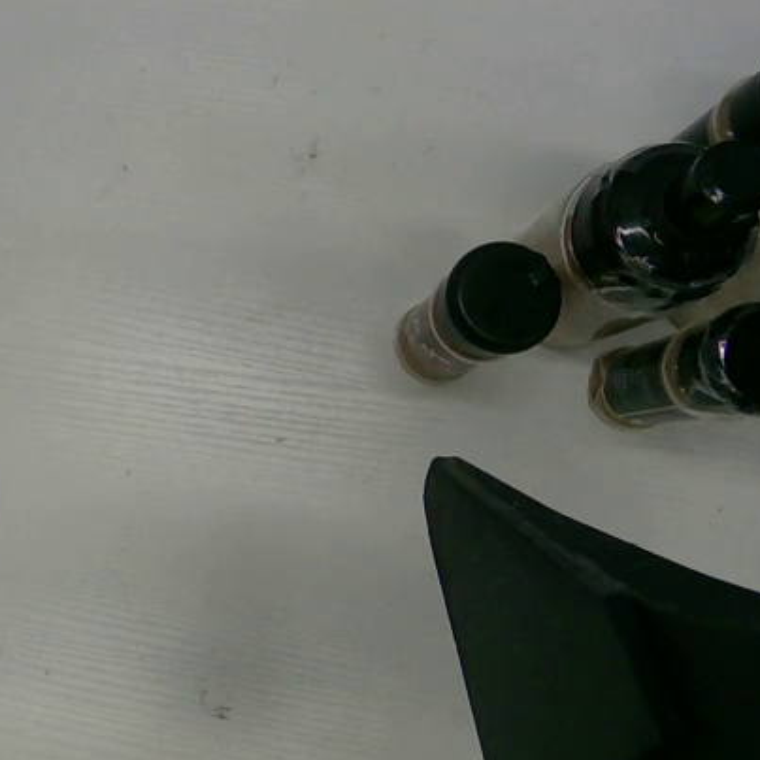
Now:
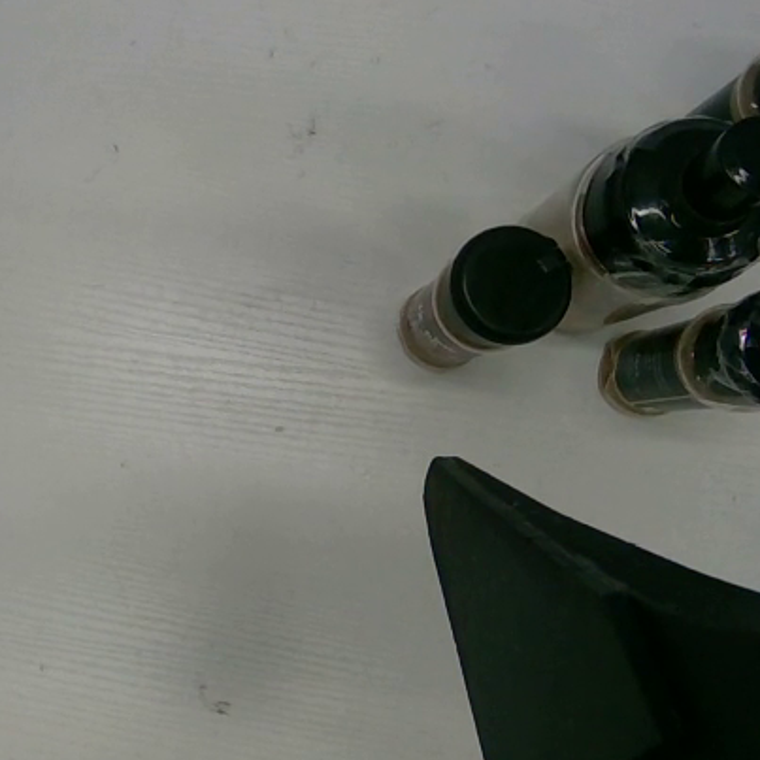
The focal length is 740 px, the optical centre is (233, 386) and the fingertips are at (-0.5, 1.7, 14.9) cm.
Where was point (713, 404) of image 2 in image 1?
[697, 414]
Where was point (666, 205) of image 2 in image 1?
[649, 224]
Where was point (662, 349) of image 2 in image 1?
[648, 363]
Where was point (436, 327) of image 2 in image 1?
[433, 339]
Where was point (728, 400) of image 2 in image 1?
[711, 409]
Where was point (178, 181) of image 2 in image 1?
[184, 201]
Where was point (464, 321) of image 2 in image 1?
[460, 332]
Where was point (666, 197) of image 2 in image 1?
[649, 216]
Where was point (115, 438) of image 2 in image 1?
[121, 447]
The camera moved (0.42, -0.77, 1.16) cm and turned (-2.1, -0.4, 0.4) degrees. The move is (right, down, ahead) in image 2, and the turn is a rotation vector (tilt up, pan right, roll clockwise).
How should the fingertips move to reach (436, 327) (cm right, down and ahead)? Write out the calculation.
Same point in image 1: (433, 339)
Lens distortion: small
Corrected for the turn = (433, 339) rotated by (2.1, 0.4, -0.4) degrees = (439, 310)
Parallax in y = 310 - 327 = -17 px
Pixels from centre = 310 - 386 = -76 px
Depth = (focal length * move down - pixels from centre * move ahead) / parallax = (740 * (-0.77) - (-76) * 1.16) / (-17) = (-569.8 - (-88.16)) / (-17) = -481.64 / (-17) = 28.3 cm
Right of the camera = (x - centre x) * depth / focal length = (436 - 233) * 28.3 / 740 = 7.8 cm
Down from the camera = (y - centre y) * depth / focal length = (327 - 386) * 28.3 / 740 = -2.3 cm
Offset = (right, down, depth) - fingertips = (7.8, -2.3, 28.3) - (-0.5, 1.7, 14.9) = (8.3, -4.0, 13.4) cm
Would the fingertips close on that exact spot? no
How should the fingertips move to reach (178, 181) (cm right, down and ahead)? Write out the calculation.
Same point in image 1: (184, 201)
Lens distortion: small
Corrected for the turn = (184, 201) rotated by (2.1, 0.4, -0.4) degrees = (187, 172)
Parallax in x = 187 - 178 = 9 px, too small to triangulate
Estimated depth ~ 35.7 cm
Right of the camera = (x - centre x) * depth / focal length = (178 - 233) * 35.7 / 740 = -2.7 cm
Down from the camera = (y - centre y) * depth / focal length = (181 - 386) * 35.7 / 740 = -9.9 cm
Offset = (right, down, depth) - fingertips = (-2.7, -9.9, 35.7) - (-0.5, 1.7, 14.9) = (-2.2, -11.6, 20.8) cm
Would the fingertips close on that exact spot? no
